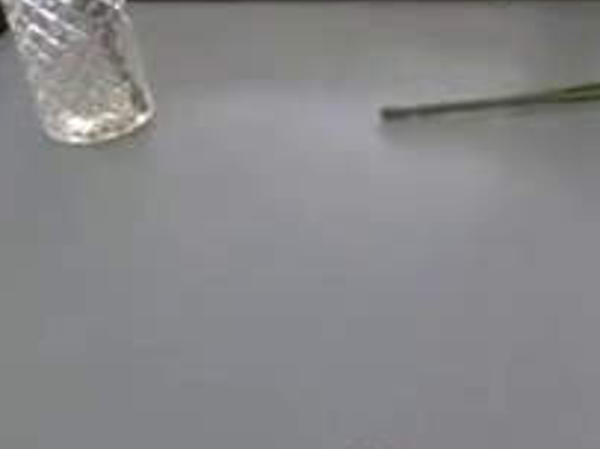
The z-distance from the camera to the surface at x=480, y=261 is 0.361 m.
Of the surface at x=320, y=317 and the surface at x=137, y=169, the one nearer the lens is the surface at x=320, y=317.
The camera sees the surface at x=359, y=202 at a depth of 0.412 m.
From where the picture was taken, the surface at x=506, y=19 is about 0.557 m away.
The range from the camera to the surface at x=486, y=90 is 0.483 m.
